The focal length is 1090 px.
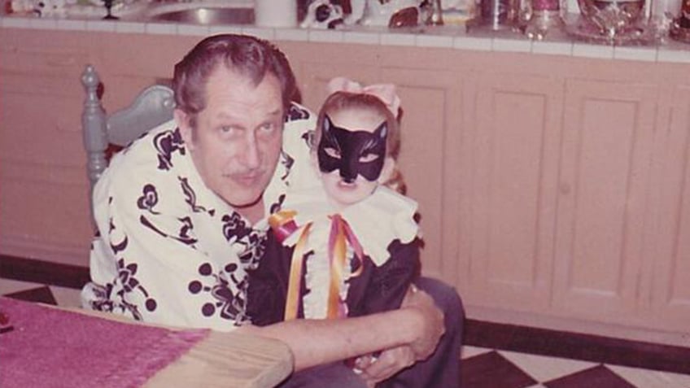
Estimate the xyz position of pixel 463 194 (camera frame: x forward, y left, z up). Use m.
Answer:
(3.03, -0.33, 0.00)

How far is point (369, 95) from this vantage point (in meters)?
1.82

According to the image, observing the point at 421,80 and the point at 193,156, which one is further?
the point at 421,80

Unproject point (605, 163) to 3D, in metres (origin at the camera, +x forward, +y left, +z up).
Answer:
(2.88, -0.69, 0.08)

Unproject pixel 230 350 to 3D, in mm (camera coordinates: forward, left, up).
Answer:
(1211, 127, -174)

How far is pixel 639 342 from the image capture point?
3.06 metres

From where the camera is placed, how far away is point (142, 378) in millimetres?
1139

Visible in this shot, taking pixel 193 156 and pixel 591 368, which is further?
pixel 591 368

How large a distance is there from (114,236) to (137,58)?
167 cm

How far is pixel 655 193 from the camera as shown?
2.86 m

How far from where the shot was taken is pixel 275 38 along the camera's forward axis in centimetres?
307

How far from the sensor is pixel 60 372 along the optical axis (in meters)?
1.15

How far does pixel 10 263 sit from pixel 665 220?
2.09 metres

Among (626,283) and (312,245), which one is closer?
(312,245)

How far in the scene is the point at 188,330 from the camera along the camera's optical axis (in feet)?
4.16

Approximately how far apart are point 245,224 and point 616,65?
136cm

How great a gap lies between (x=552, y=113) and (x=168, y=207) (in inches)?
58.6

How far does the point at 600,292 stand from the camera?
9.86ft

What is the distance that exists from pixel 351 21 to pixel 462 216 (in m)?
0.64

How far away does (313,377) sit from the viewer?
1.67 meters

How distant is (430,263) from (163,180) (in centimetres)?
159
